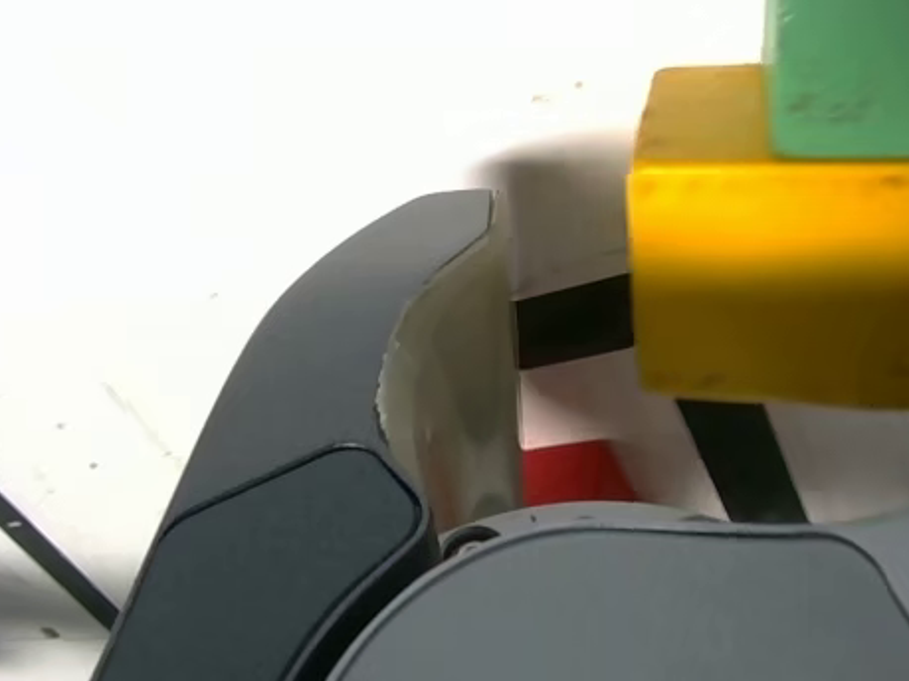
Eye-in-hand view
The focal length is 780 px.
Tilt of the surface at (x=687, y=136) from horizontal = 89 deg
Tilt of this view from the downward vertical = 43 deg
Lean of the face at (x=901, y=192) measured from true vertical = 88 deg
